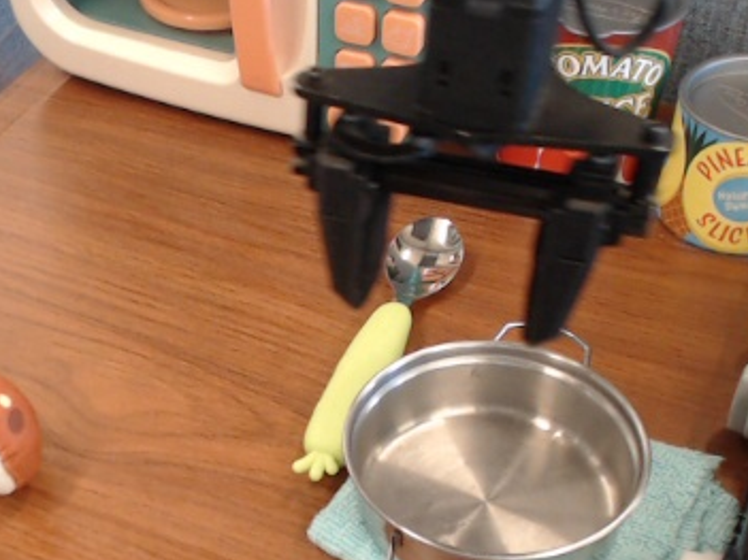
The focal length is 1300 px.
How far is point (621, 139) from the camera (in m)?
0.331
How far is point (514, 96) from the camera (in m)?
0.324
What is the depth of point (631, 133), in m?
0.333
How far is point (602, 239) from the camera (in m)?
0.342
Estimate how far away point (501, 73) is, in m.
0.321
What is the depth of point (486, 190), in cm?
35.2
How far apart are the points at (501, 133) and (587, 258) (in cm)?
4.2
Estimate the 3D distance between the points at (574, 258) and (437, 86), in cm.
5.9
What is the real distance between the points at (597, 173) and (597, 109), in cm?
1.7
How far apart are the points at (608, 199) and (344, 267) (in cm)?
7.8
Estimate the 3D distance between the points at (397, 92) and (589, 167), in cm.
5.4
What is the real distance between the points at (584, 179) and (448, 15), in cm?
5.8
